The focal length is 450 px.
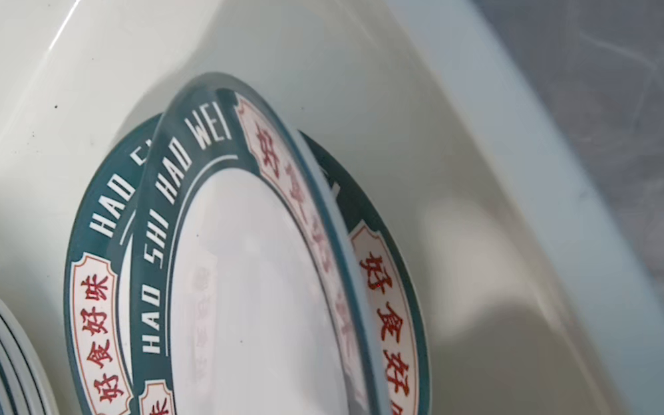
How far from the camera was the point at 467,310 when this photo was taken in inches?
5.82

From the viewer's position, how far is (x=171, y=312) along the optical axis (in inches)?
7.17

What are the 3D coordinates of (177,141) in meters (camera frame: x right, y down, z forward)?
(-0.056, -0.022, 0.167)

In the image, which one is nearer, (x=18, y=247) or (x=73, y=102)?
(x=73, y=102)

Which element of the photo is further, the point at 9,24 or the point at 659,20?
the point at 9,24

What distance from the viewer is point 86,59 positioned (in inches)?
8.63

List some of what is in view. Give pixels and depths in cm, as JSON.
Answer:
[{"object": "teal-rimmed plate", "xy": [101, 243], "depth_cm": 20.5}]

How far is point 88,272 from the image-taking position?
209 mm

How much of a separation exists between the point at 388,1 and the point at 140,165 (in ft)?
0.496

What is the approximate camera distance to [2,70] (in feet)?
0.739

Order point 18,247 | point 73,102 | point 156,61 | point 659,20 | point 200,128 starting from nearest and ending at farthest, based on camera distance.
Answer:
point 659,20 < point 200,128 < point 156,61 < point 73,102 < point 18,247

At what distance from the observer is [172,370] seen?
7.26 inches

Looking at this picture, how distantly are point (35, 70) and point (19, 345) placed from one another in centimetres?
13.0

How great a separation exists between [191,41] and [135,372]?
136mm

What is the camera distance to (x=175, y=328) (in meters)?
0.182

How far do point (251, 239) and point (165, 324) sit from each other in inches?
2.45

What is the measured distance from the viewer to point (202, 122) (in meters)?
0.154

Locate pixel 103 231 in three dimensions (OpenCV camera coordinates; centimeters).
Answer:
(-10.4, 1.1, 20.3)
